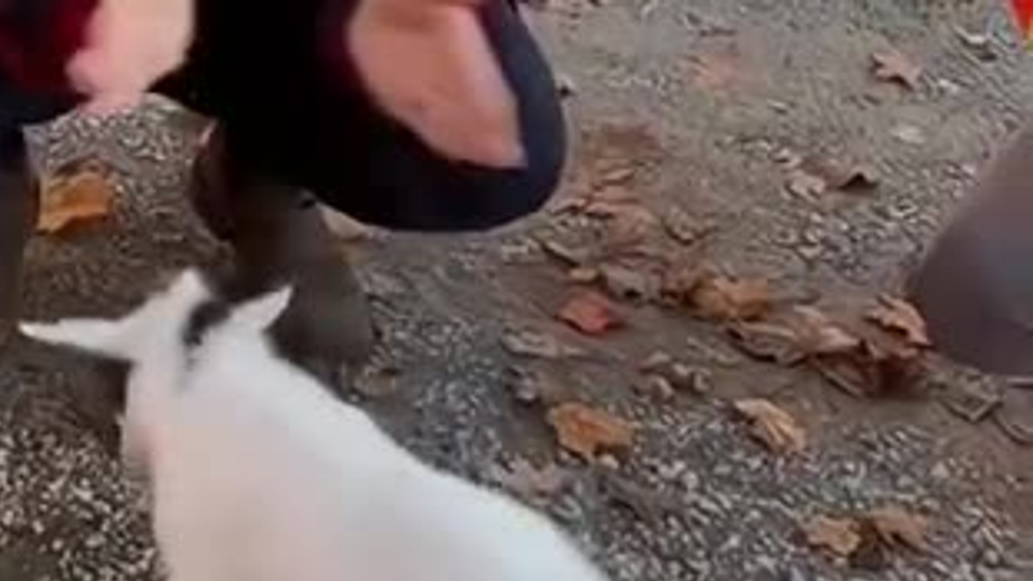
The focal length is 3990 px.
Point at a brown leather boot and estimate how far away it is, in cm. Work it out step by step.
Location: (283, 257)
Endpoints: (204, 137), (360, 363)
Size in pixels = √((360 - 204)² + (363 - 137)²) = 275 px
Physical size ≈ 21.2 cm
Depth = focal length · physical size / size in pixels = 3990 · 21.2 / 275 = 307.6 cm
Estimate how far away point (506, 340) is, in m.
3.193
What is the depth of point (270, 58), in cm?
291.5
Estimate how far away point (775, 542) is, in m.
3.015
